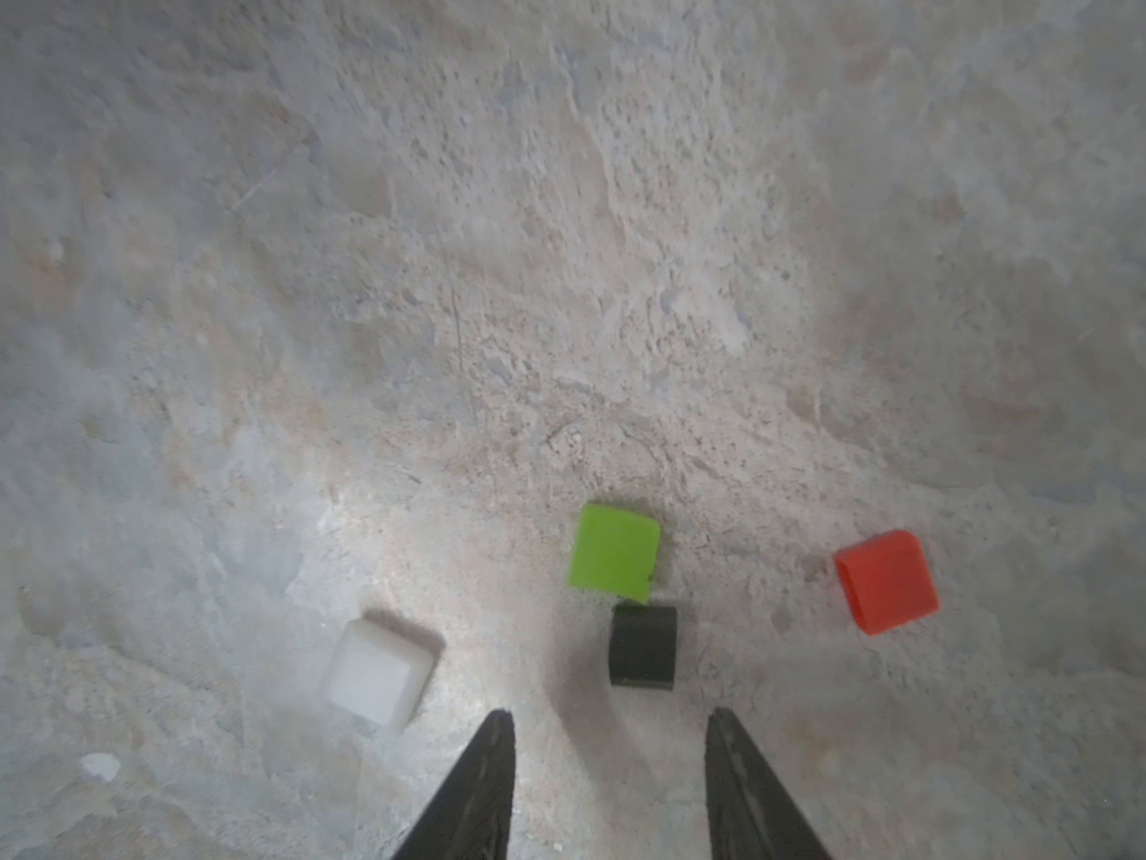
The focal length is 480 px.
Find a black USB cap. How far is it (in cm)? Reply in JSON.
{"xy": [642, 644], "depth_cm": 10.5}
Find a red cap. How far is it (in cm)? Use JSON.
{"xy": [885, 580], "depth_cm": 10.5}
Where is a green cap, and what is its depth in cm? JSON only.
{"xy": [616, 553], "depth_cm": 10.4}
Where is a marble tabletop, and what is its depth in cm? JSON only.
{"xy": [611, 223], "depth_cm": 11.1}
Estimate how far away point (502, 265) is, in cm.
11.1
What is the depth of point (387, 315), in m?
0.112
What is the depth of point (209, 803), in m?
0.118
